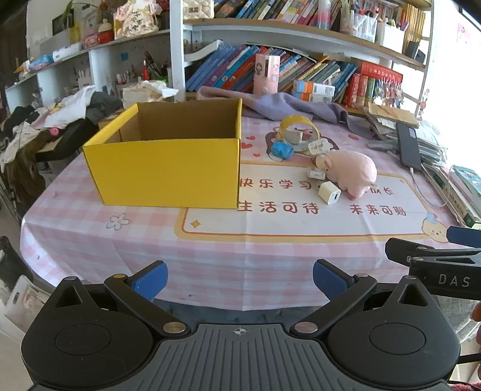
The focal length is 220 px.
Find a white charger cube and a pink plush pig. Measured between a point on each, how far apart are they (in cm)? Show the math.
White charger cube: pixel (330, 193), depth ≈ 35.4 cm
Pink plush pig: pixel (350, 171), depth ≈ 36.0 cm
Gap in the image plane ≈ 6.0 cm
Depth gap = 36.0 - 35.4 = 0.6 cm
Distance = √(gap in the image plane² + depth gap²) = √(6.0² + 0.6²) = 6.0 cm
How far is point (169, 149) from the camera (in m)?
0.28
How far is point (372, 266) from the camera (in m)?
0.30
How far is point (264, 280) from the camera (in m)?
0.32
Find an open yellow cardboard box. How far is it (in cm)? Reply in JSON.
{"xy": [162, 171], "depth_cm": 29.8}
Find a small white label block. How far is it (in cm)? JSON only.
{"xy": [316, 173], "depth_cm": 38.4}
